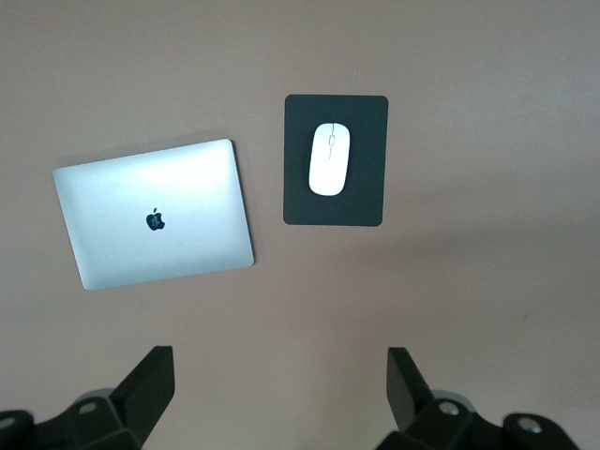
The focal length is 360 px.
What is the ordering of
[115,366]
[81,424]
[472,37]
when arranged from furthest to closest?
[115,366]
[472,37]
[81,424]

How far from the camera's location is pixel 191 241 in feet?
2.008

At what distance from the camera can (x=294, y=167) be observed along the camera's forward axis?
59.5 cm

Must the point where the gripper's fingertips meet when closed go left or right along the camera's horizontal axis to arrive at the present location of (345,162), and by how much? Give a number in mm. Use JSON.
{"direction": "right", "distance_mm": 77}

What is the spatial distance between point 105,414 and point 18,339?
0.736m

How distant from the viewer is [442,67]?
566 mm

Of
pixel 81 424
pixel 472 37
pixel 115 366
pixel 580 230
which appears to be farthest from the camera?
pixel 115 366

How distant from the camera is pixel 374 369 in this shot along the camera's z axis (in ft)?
2.141

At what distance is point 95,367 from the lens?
2.170 ft

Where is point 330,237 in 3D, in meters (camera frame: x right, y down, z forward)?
(0.046, 0.015, 0.614)

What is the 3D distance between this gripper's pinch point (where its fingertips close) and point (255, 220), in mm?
459

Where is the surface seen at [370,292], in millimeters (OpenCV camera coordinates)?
(117, 111, 629)

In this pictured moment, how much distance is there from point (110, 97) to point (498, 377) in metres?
0.822

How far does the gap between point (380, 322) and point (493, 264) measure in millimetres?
217

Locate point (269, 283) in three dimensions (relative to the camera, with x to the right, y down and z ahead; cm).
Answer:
(-5.8, 9.4, 62.9)

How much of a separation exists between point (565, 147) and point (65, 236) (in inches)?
33.40

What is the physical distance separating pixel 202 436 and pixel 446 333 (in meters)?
0.493

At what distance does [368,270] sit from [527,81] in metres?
0.391

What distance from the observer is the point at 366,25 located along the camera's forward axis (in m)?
0.557

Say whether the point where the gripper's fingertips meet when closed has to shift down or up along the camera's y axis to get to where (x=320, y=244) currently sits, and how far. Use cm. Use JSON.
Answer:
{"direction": "up", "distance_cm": 3.7}

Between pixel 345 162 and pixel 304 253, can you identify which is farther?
pixel 304 253

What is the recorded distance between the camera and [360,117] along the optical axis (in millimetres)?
579

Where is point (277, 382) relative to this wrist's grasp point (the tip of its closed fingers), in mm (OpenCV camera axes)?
(-35, 218, 496)

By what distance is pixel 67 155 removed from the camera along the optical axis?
59.8 cm

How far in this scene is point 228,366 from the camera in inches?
25.87

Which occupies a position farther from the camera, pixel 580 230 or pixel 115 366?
pixel 115 366

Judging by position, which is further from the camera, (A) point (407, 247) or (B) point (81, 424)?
(A) point (407, 247)
